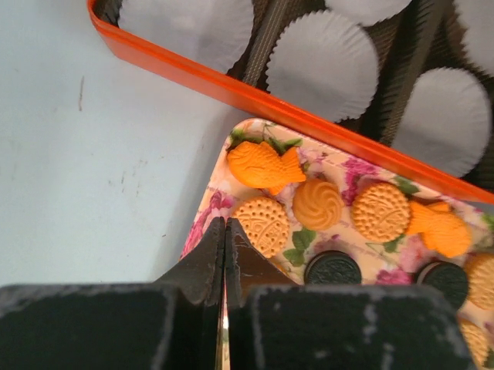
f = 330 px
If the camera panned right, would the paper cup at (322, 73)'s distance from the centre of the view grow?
No
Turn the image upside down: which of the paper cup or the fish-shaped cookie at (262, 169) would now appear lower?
The paper cup
